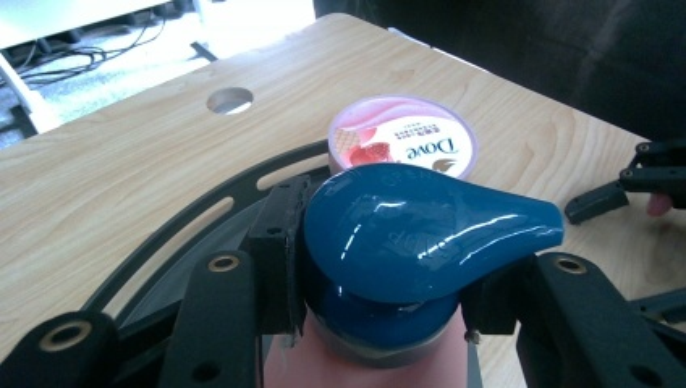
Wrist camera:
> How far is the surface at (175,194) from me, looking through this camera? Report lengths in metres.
About 0.290 metres from the camera.
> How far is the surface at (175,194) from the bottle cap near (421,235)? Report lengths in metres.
Roughly 0.266 metres in a straight line.
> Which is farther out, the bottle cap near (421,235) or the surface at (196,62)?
The surface at (196,62), by depth.
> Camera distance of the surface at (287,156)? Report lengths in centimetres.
About 26.6 centimetres from the camera.
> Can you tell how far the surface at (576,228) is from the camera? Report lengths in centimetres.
Roughly 27.1 centimetres from the viewpoint.
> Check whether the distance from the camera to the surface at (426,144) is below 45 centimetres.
Yes.
